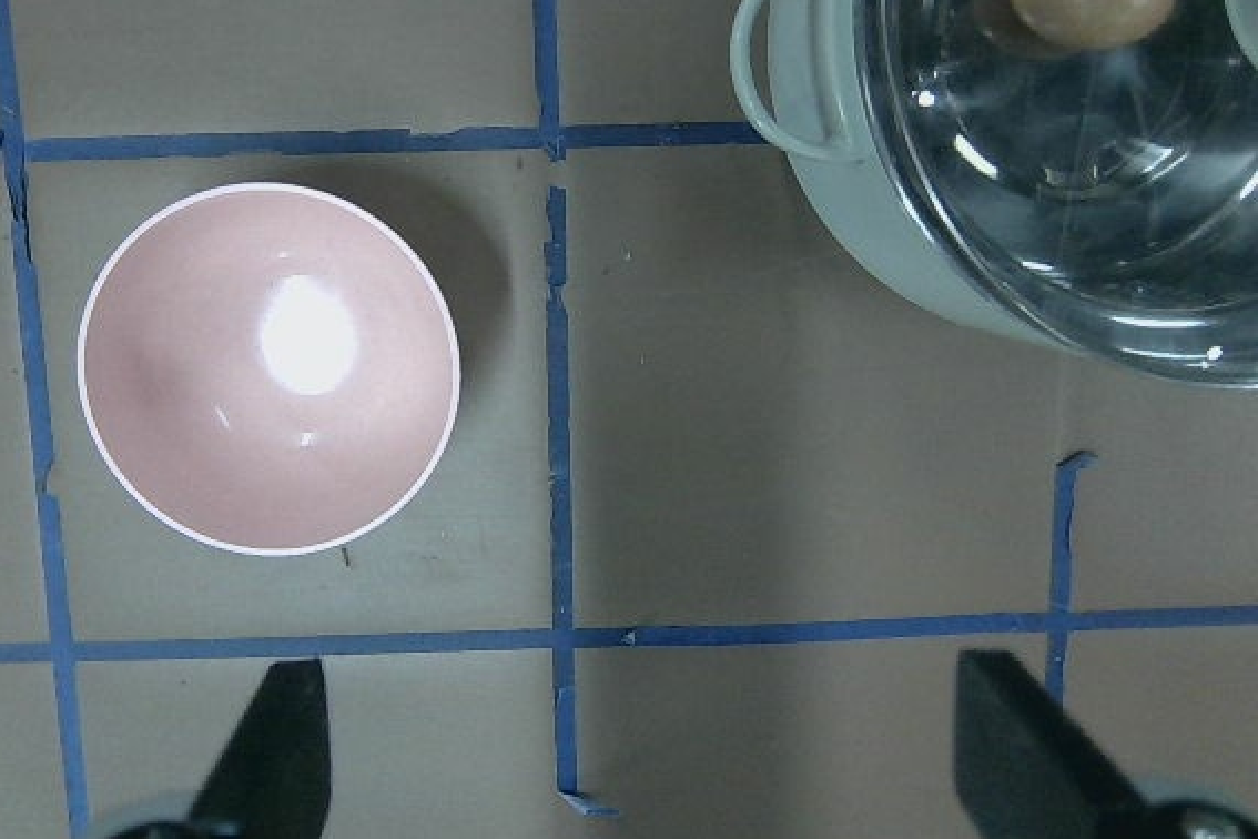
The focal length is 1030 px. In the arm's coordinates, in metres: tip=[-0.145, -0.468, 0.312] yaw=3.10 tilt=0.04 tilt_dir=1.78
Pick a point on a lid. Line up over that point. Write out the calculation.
Lid: at (1059, 76)
Spot straight below the gripper: (574, 339)
Error right in the picture ~ 0.182 m
Error up in the picture ~ 0.113 m
Picture right, in the arm's axes = (cos(yaw), sin(yaw)) = (cos(3.10), sin(3.10)) = (-0.999, 0.042)
Picture up, in the arm's axes = (-sin(yaw), cos(yaw)) = (-0.042, -0.999)
Move = error right * picture right + error up * picture up = 0.182 * (-0.999, 0.042) + 0.113 * (-0.042, -0.999) = (-0.187, -0.105) m
New position = tip + move = (-0.145, -0.468) + (-0.187, -0.105) = (-0.332, -0.573) m
Length of the move = sqrt((-0.187)**2 + (-0.105)**2) = 0.214 m
Already lined up (within 0.02 m)? 0.214 >= 0.02, so no
